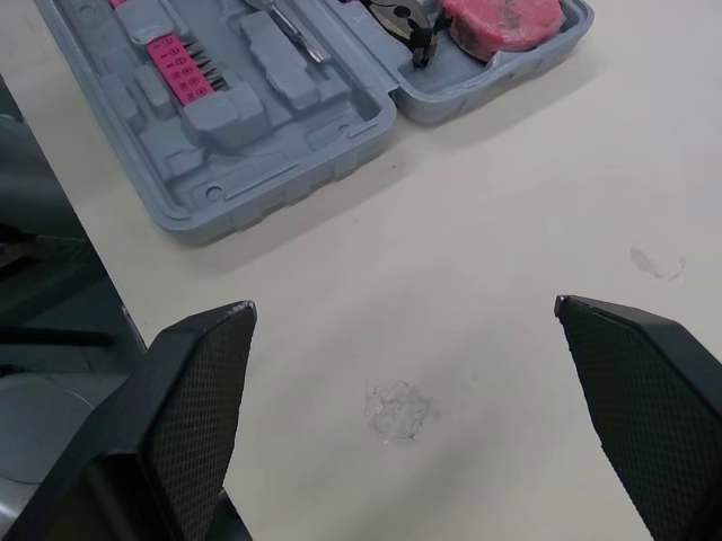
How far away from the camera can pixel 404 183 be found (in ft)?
0.711

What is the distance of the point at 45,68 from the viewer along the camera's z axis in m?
0.237

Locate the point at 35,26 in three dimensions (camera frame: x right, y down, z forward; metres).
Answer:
(-0.185, -0.139, 0.249)

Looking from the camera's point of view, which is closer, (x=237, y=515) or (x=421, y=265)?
(x=237, y=515)

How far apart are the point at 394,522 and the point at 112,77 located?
0.236 m

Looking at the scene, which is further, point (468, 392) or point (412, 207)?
point (412, 207)

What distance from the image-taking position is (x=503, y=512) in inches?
6.52

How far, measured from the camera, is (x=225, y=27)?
0.774 feet

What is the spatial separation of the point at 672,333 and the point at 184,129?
206 mm

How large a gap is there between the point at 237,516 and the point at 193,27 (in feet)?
0.781

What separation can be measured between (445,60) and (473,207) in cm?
8.4

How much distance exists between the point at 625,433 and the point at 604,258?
15.1 centimetres

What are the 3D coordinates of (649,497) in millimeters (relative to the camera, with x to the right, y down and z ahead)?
(46, 36, 70)

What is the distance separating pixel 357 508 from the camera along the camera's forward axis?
0.543ft

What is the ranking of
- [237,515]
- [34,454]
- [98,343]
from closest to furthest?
[237,515]
[34,454]
[98,343]

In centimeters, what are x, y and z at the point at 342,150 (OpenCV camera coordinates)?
(-0.9, -5.4, 19.7)

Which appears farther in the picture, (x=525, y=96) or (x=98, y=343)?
(x=98, y=343)

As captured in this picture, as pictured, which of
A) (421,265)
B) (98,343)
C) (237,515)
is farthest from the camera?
(98,343)

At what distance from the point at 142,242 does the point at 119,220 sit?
1.8 centimetres

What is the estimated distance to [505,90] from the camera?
0.241 m

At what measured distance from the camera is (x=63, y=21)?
0.224m

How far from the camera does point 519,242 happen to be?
208 mm

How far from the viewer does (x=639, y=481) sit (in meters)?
0.073
